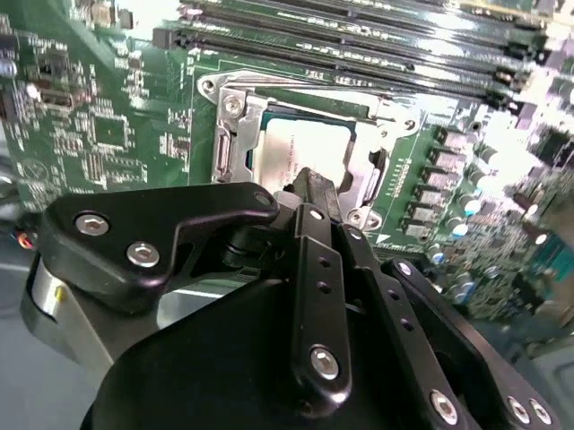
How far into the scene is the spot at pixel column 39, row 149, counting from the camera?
~0.176m

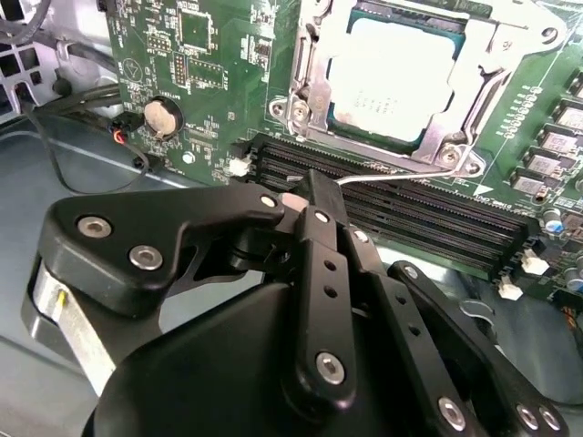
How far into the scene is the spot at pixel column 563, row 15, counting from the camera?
~0.120m

